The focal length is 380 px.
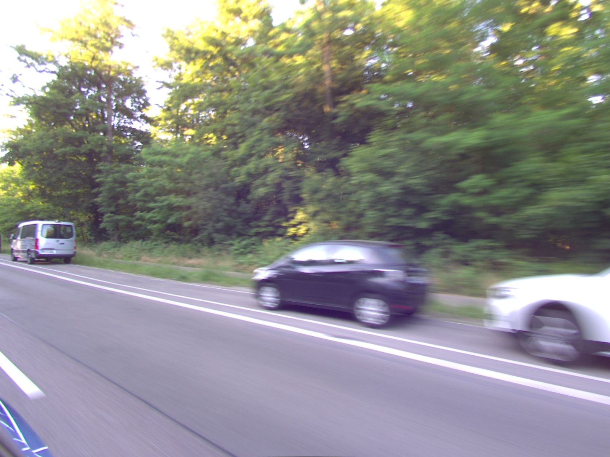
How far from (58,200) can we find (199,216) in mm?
16069

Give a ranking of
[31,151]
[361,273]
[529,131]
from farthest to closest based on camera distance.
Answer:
[31,151], [529,131], [361,273]

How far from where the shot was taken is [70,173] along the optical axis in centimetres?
2955

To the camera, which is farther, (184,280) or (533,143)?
(184,280)

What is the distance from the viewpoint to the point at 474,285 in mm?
10678

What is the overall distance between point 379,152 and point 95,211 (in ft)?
101

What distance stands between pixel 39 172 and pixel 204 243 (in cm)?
1587

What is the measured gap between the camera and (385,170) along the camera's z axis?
44.2ft

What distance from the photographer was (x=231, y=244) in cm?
1989

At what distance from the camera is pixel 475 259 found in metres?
11.6

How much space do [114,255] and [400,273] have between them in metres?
25.9

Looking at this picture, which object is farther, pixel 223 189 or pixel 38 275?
pixel 223 189

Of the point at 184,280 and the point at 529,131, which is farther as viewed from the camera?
the point at 184,280

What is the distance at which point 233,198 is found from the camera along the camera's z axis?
65.0 feet

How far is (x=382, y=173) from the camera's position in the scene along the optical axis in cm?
1598

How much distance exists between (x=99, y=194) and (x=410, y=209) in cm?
2902

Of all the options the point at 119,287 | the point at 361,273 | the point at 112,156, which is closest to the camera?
the point at 361,273

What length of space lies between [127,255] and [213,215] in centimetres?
949

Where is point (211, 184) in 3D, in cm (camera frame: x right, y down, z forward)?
(-467, -213, 1920)

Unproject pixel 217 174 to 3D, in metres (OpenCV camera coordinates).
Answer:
(-4.63, -2.78, 20.39)

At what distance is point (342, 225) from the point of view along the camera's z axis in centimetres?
1678

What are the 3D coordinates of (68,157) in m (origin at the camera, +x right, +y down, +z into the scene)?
(-20.44, -5.93, 33.16)

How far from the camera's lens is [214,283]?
46.2 feet
